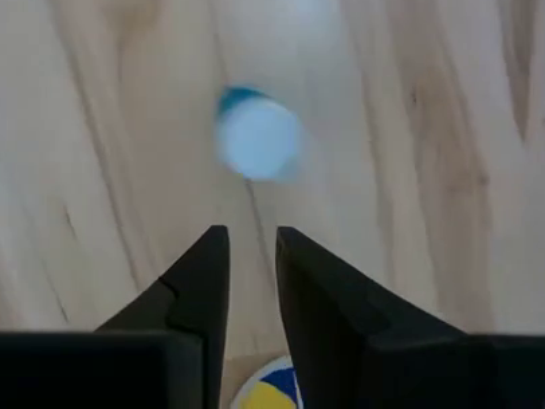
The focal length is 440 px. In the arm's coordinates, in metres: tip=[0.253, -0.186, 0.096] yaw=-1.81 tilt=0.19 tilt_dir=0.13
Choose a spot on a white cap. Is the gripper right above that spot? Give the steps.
White cap: pixel (259, 138)
Going straight down, the gripper lands at: (247, 167)
Offset right in the image ≈ 0.001 m
Offset up in the image ≈ 0.025 m
Image right, in the arm's axes = (cos(yaw), sin(yaw)) = (cos(-1.81), sin(-1.81)) = (-0.237, -0.972)
Image up, in the arm's axes = (-sin(yaw), cos(yaw)) = (0.972, -0.237)
Move = offset right * image right + offset up * image up = 0.001 * (-0.237, -0.972) + 0.025 * (0.972, -0.237) = (0.024, -0.007) m
New position = tip + move = (0.253, -0.186) + (0.024, -0.007) = (0.277, -0.193) m
Distance to move = sqrt(0.024^2 + (-0.007)^2) = 0.025 m
Lined up (within 0.02 m)? 0.025 >= 0.02, so no
